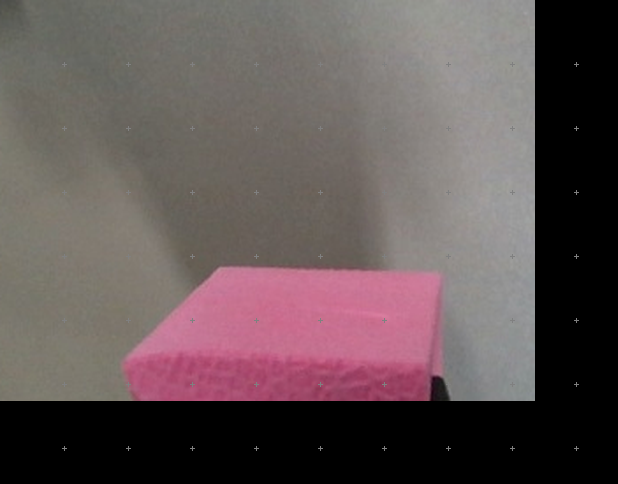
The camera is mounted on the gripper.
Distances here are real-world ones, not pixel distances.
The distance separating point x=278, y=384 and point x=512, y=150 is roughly 13 cm.
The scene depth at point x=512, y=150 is 21 cm.
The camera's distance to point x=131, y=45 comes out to 24 cm.
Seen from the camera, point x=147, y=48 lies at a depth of 24 cm.
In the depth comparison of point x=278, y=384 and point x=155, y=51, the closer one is point x=278, y=384.
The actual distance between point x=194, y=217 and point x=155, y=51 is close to 6 cm.
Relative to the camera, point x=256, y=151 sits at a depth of 23 cm.
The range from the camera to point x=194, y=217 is 24 cm.
